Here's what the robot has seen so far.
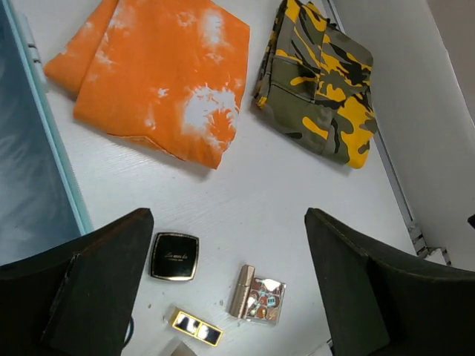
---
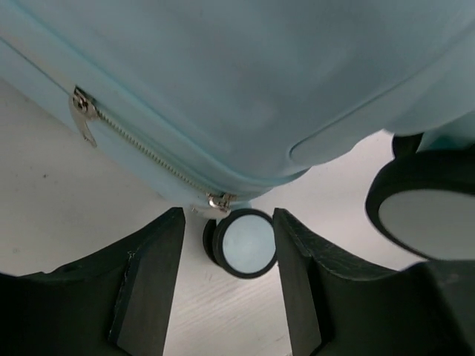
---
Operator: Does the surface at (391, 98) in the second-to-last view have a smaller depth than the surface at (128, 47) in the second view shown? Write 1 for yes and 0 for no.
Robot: 0
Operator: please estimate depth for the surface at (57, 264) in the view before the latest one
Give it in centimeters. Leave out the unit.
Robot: 7.7
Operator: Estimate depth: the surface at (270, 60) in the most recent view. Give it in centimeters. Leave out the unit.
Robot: 7.1
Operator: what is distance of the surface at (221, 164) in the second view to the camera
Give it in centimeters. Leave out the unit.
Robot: 11.4
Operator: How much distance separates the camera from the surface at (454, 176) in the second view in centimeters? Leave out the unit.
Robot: 8.2
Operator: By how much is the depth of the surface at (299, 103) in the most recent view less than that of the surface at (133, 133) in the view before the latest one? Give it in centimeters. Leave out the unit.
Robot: 32.6
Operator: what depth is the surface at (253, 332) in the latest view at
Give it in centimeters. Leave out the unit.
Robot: 26.0
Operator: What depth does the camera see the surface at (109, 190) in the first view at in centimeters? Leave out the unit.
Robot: 40.6
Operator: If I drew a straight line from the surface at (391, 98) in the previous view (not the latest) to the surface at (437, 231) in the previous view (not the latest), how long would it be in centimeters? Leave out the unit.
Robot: 34.2
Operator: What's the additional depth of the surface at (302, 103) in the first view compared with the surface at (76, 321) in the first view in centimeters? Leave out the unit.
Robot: 45.3
